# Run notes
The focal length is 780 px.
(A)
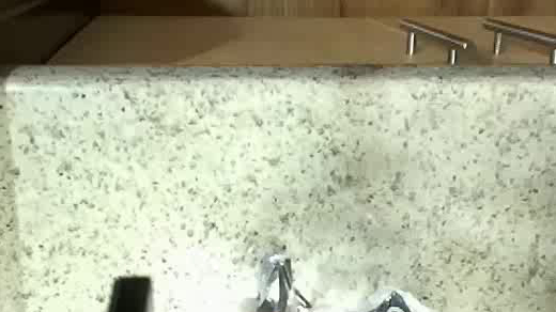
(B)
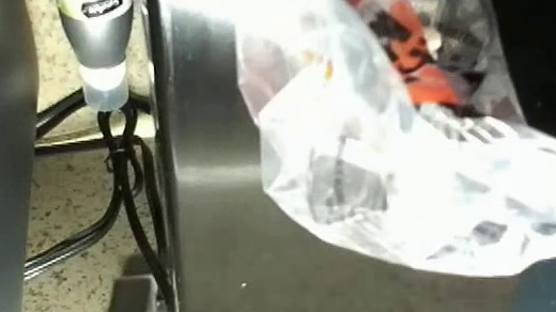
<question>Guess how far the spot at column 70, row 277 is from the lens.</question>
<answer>The spot at column 70, row 277 sits 59.5 centimetres from the camera.</answer>
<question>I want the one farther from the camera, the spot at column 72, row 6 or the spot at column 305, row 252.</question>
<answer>Between the spot at column 305, row 252 and the spot at column 72, row 6, the one that lies farther from the camera is the spot at column 72, row 6.</answer>
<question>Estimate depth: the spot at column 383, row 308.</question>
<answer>From the lens, the spot at column 383, row 308 is about 41.6 centimetres away.</answer>
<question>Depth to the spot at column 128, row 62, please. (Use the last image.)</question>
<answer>The camera depth at the spot at column 128, row 62 is 58.6 centimetres.</answer>
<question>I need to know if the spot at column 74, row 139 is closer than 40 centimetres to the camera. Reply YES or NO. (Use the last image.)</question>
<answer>NO</answer>
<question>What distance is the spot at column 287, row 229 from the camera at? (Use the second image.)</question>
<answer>The spot at column 287, row 229 has a depth from the camera of 35.7 centimetres.</answer>
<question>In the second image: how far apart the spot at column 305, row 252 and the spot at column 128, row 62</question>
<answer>Measured in 3D, the distance from the spot at column 305, row 252 to the spot at column 128, row 62 is 27.4 centimetres.</answer>
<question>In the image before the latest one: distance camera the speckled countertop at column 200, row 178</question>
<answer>Relative to the camera, the speckled countertop at column 200, row 178 sits at a depth of 49.3 centimetres.</answer>
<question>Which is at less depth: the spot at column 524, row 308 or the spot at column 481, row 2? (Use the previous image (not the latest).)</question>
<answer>Of the two, the spot at column 524, row 308 and the spot at column 481, row 2, the one nearest the camera is the spot at column 524, row 308.</answer>
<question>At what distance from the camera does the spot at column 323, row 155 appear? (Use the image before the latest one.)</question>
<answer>The spot at column 323, row 155 has a depth from the camera of 50.1 centimetres.</answer>
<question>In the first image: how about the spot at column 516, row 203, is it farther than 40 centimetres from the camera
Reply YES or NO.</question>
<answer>YES</answer>
